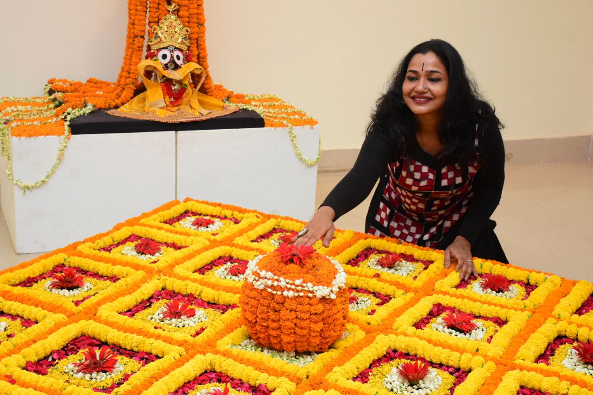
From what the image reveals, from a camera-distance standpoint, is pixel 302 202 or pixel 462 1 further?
pixel 462 1

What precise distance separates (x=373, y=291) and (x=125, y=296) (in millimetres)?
794

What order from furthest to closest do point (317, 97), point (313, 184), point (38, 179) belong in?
point (317, 97), point (313, 184), point (38, 179)

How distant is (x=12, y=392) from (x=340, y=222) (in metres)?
3.25

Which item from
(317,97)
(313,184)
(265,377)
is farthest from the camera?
(317,97)

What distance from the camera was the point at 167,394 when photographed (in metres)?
1.56

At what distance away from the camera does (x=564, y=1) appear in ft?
21.2

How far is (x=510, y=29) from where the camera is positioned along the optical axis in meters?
6.30

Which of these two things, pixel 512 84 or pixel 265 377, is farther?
pixel 512 84

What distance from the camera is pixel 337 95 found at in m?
5.82

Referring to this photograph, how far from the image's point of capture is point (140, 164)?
4.02m

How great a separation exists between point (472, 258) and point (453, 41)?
426cm

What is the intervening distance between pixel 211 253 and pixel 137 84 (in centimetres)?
225

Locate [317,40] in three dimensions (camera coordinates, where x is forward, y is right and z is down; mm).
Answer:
(5586, 183, -1361)

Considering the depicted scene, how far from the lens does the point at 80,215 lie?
3.92m

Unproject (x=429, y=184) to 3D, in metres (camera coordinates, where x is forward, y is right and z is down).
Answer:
(2.49, 0.52, -0.05)

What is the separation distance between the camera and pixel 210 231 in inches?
101

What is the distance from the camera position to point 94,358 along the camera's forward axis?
5.48 ft

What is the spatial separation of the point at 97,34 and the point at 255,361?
3723 mm

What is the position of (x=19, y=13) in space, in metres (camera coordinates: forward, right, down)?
(4.46, -1.92, -1.28)

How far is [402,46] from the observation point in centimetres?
592

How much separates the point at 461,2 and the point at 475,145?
4117 mm

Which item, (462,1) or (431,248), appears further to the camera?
(462,1)
